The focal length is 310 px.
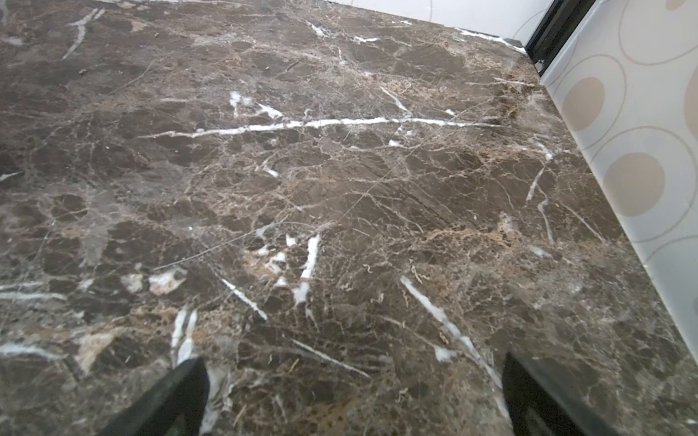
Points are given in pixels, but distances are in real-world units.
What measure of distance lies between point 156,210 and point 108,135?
2.54 inches

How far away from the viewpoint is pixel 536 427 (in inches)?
3.28

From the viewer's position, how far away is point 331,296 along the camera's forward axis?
16.7 centimetres

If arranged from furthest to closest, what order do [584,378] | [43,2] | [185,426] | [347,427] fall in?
[43,2] → [584,378] → [347,427] → [185,426]

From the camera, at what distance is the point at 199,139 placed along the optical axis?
20.5cm

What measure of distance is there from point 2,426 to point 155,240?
3.17 inches

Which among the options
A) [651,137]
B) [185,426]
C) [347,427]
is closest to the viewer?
[185,426]

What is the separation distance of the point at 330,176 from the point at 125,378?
141mm

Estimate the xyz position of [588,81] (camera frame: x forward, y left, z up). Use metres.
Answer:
(0.343, -0.279, 0.149)

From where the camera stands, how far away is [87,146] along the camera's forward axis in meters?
0.19

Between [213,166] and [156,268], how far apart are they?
6.6cm

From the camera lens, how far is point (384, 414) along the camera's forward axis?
0.475ft

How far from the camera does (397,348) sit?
160 mm

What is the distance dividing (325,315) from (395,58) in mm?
243

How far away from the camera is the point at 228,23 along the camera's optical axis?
0.916 ft

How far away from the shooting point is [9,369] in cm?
13.2

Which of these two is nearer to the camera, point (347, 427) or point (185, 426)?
point (185, 426)

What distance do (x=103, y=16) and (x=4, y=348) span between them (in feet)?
0.81

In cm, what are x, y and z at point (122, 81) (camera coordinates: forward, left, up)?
(22.0, 16.3, 9.2)

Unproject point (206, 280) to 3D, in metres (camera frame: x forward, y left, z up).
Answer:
(0.161, 0.072, -0.029)

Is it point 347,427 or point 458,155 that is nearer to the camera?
point 347,427

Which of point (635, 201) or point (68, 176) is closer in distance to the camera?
point (68, 176)

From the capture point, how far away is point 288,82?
250 mm
